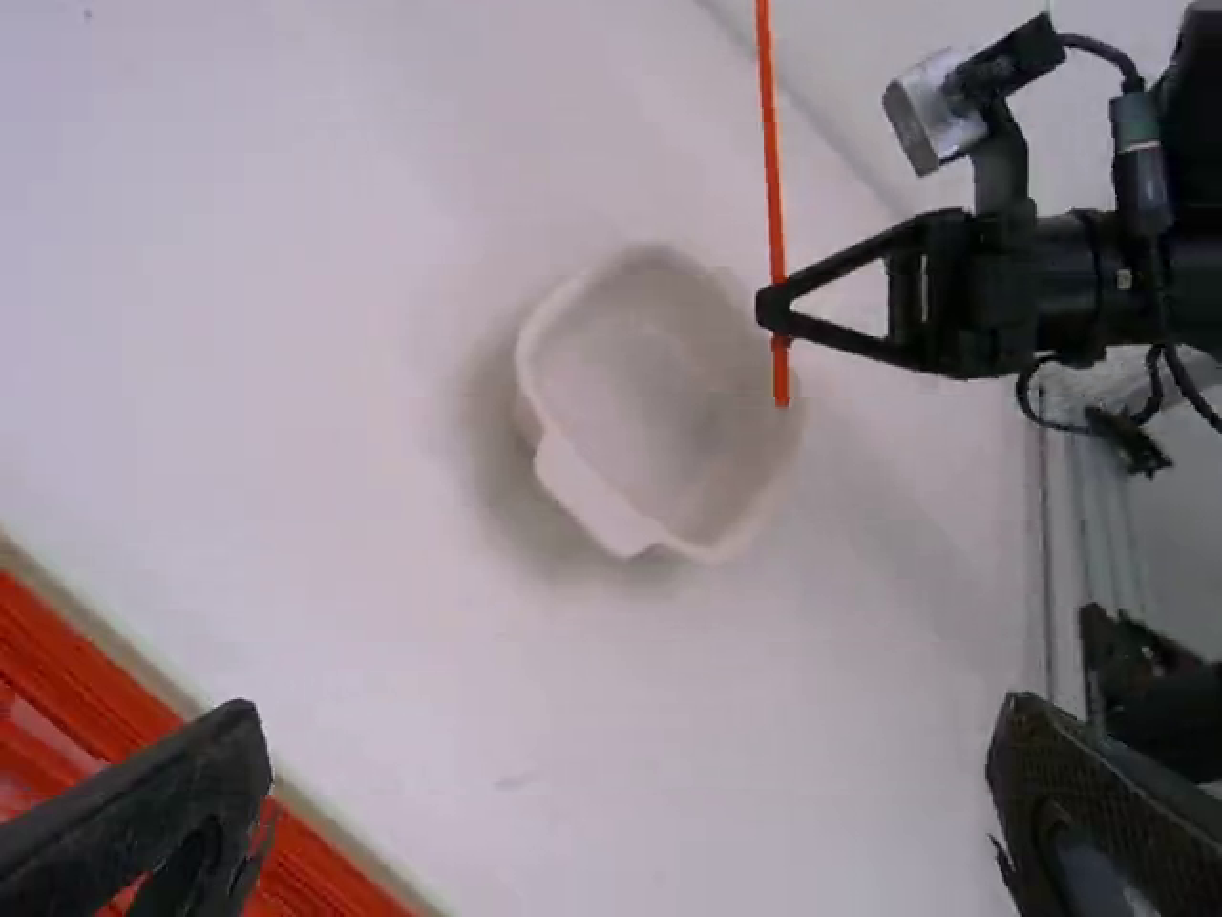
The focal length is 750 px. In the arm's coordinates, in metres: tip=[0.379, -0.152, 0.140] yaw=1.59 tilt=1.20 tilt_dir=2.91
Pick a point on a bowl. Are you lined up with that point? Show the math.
Bowl: pixel (650, 409)
Going straight down, the gripper lands at: (308, 903)
Error right in the picture: about 0.123 m
Error up in the picture: about 0.249 m
Picture right, in the arm's axes = (cos(yaw), sin(yaw)) = (cos(1.59), sin(1.59)) = (-0.019, 1.000)
Picture up, in the arm's axes = (-sin(yaw), cos(yaw)) = (-1.000, -0.019)
Move = error right * picture right + error up * picture up = 0.123 * (-0.019, 1.000) + 0.249 * (-1.000, -0.019) = (-0.251, 0.118) m
New position = tip + move = (0.379, -0.152) + (-0.251, 0.118) = (0.128, -0.034) m
Length of the move = sqrt((-0.251)^2 + 0.118^2) = 0.277 m
Lined up (within 0.02 m)? 0.277 >= 0.02, so no
